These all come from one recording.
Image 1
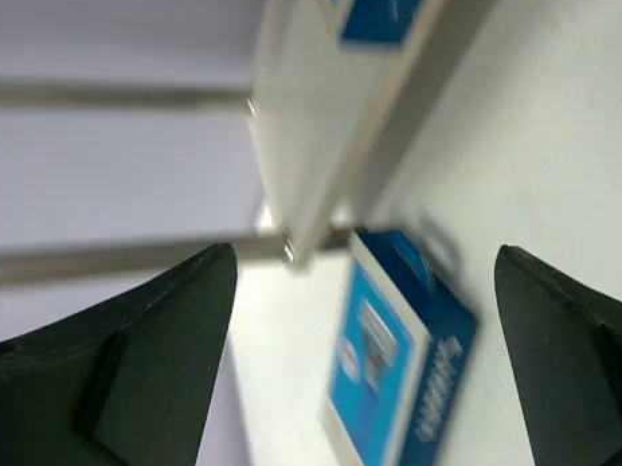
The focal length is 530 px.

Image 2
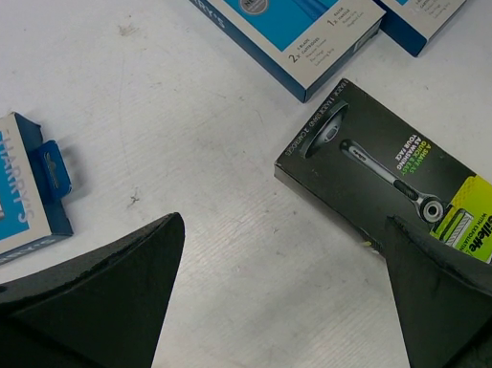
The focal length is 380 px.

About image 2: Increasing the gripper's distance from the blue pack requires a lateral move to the right.
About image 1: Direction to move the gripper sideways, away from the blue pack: left.
